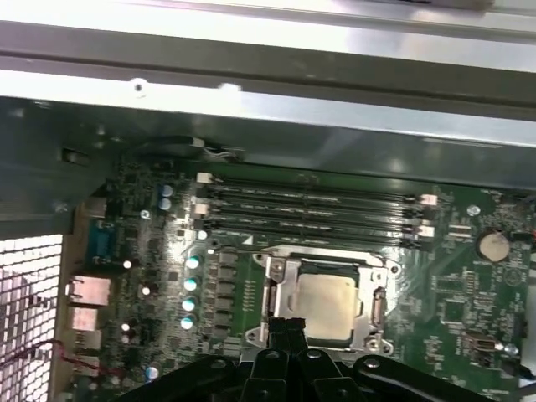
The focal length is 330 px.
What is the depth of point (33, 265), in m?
0.17
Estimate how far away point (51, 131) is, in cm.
13.0
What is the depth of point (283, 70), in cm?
8.2
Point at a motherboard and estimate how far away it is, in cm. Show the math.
Location: (406, 271)
Endpoints: (73, 280), (527, 280)
Size in the image = 527 - 73 = 454 px
Real size: about 30.3 cm
Distance from the camera = focal length * real size / size in the image = 330 * 30.3 / 454 = 22.0 cm
